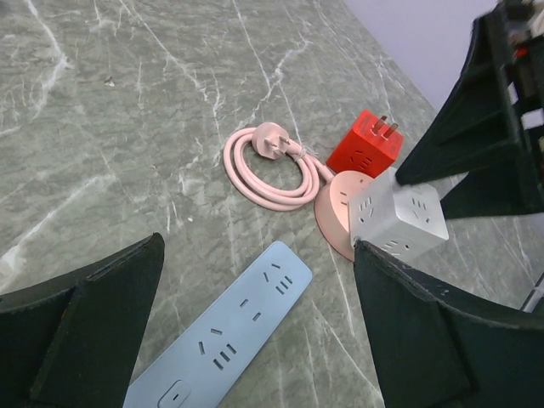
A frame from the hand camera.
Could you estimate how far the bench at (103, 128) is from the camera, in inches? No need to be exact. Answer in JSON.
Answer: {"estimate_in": 11}
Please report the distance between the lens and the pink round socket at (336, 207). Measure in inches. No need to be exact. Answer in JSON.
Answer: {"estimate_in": 13}
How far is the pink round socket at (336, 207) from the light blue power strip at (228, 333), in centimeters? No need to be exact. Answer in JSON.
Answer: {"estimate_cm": 16}
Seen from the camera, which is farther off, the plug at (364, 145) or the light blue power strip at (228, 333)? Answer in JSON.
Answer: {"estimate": "plug"}
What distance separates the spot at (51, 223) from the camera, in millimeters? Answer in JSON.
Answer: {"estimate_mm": 226}
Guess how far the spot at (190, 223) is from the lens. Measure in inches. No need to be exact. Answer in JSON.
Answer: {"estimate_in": 11}
